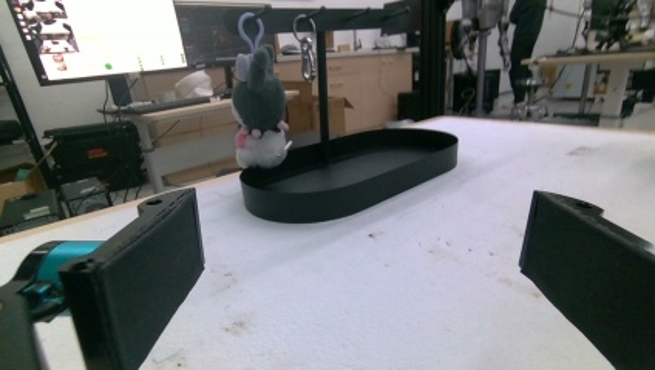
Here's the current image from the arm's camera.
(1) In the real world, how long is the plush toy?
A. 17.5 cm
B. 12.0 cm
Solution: B
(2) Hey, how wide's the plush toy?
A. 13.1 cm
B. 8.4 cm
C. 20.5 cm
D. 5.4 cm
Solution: D
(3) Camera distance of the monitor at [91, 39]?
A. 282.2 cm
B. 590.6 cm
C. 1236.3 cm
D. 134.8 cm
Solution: D
